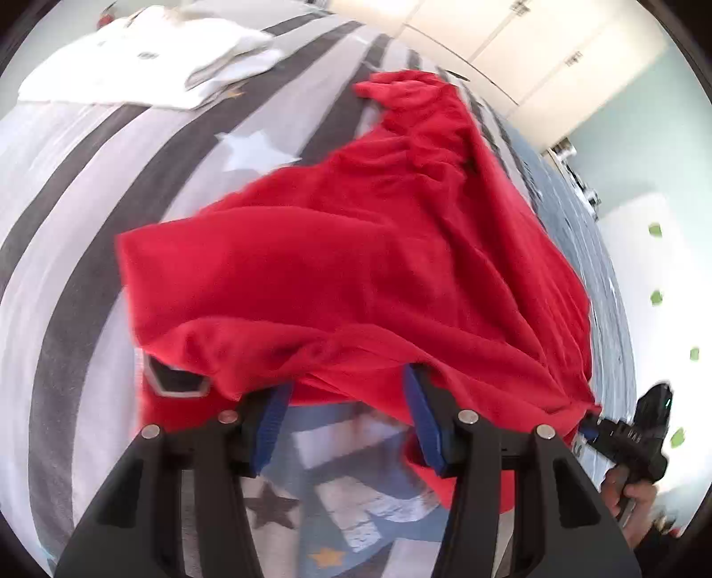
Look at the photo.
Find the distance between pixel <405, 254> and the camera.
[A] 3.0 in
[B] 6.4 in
B
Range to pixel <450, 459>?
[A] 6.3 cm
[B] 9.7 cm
A
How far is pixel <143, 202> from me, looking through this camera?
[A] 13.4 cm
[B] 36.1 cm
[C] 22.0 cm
A
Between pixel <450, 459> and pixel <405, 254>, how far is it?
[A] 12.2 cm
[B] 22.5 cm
A
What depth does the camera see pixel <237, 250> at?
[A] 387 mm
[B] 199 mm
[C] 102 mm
C
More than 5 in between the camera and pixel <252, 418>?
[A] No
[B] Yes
A
